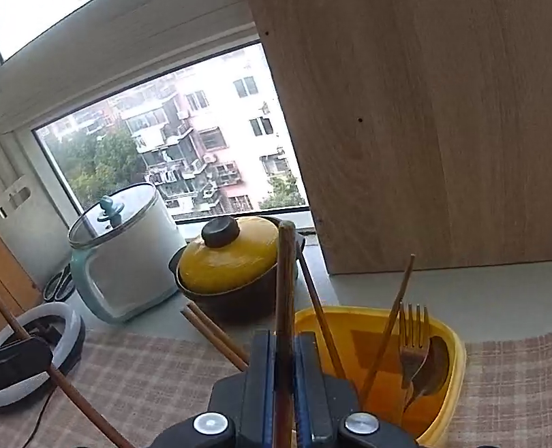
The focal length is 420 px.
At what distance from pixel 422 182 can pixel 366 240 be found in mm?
109

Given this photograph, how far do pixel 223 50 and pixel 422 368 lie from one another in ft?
1.60

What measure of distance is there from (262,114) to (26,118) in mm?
470

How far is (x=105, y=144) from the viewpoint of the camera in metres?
0.77

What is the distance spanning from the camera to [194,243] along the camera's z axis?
1.882 ft

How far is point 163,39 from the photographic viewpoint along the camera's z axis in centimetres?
51.5

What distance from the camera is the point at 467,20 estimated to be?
35.8 centimetres

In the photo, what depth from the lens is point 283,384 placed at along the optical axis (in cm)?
11.0

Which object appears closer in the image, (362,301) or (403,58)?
(403,58)

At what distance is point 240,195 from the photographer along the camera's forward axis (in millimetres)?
739

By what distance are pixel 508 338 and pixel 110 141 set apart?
73.7cm

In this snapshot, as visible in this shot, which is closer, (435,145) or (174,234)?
(435,145)

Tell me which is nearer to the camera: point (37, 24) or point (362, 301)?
point (362, 301)

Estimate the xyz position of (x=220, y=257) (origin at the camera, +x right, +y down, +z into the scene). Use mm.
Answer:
(-69, 41, 522)

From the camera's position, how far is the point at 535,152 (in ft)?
1.30

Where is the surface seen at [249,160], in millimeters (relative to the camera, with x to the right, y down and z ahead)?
(-43, -106, 691)

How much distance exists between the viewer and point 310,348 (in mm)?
112

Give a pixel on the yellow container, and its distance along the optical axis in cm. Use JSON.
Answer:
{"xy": [453, 361], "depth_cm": 24.9}
